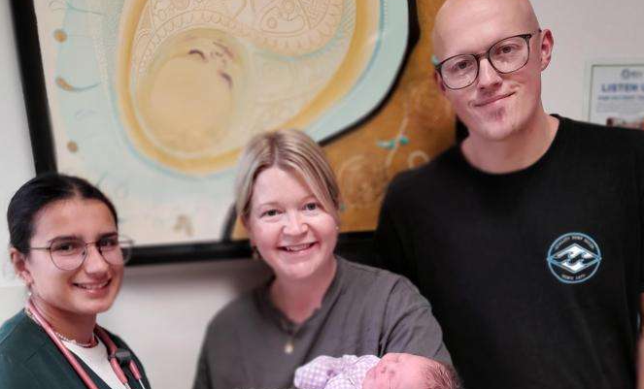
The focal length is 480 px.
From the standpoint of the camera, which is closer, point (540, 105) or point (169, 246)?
point (540, 105)

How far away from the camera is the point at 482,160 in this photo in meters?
1.04

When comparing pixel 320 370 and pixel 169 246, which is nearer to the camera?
pixel 320 370

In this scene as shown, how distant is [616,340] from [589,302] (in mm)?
112

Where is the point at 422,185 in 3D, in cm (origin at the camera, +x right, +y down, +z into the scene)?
(23, -2, 112)

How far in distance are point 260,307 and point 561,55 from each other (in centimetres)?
88

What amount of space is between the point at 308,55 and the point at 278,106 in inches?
5.3

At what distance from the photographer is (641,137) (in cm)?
99

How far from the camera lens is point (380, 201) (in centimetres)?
120

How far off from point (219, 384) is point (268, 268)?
0.28 metres

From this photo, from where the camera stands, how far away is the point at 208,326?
118cm

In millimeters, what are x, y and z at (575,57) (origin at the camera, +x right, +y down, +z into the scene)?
(565, -305, 1056)

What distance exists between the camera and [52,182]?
895 millimetres

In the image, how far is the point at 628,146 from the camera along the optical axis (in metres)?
0.98

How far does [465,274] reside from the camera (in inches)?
41.0

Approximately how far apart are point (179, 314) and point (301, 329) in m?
0.32

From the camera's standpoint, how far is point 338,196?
1.05 metres

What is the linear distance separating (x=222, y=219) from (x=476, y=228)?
58cm

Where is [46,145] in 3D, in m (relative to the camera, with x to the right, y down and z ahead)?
(-0.59, -0.11, 1.05)

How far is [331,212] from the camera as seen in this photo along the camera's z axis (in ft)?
3.32
